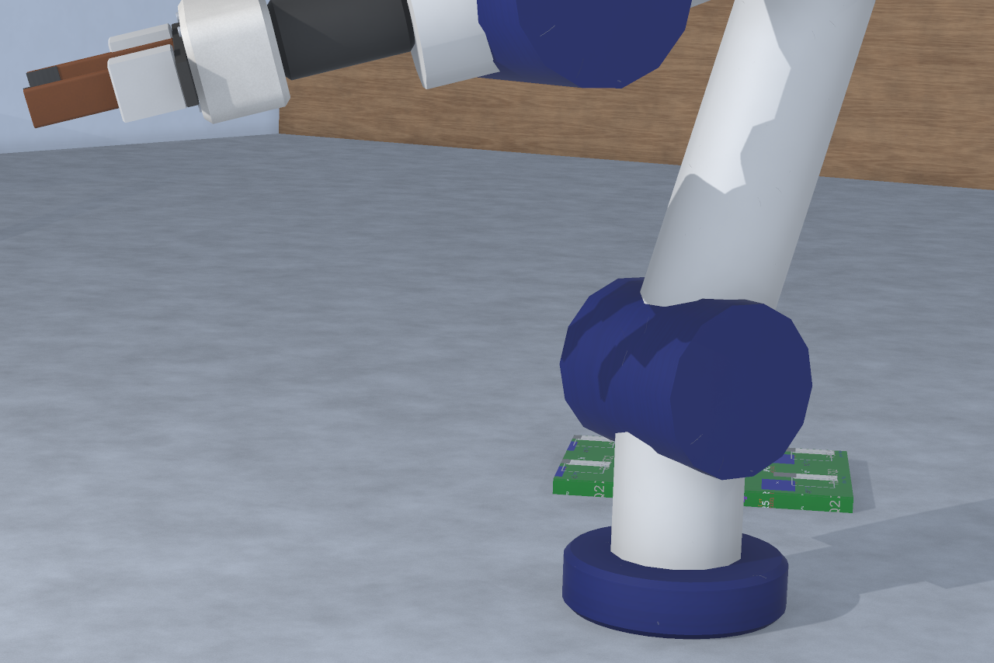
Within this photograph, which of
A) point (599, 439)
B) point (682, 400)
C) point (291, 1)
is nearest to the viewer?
point (291, 1)

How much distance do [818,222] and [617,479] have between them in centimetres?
224.2

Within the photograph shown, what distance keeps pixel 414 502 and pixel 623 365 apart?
335 millimetres

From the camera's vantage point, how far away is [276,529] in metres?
1.373

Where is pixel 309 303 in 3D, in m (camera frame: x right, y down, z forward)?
(-0.225, -0.034, 2.358)

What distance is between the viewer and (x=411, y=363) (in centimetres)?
199.6

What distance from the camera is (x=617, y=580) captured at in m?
1.169

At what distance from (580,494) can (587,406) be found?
0.291 metres

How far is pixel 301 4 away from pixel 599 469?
0.651 meters

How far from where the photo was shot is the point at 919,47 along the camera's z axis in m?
4.108

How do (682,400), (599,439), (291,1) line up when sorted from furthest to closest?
(599,439)
(682,400)
(291,1)

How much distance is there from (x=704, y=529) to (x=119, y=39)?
457mm

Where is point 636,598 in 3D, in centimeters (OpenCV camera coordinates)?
(8.3, 15.8, 116.3)

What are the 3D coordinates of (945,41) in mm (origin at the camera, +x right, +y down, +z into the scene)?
(931, -602, 4076)

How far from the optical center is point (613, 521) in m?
1.213

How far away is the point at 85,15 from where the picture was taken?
4402 mm

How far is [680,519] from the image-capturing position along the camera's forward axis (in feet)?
3.866

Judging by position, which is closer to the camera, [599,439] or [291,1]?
[291,1]

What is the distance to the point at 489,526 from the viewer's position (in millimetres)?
1397

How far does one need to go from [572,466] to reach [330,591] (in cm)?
34.4

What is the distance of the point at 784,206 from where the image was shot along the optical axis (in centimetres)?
117.2

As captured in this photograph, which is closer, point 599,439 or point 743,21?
point 743,21

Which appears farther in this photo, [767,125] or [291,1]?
[767,125]
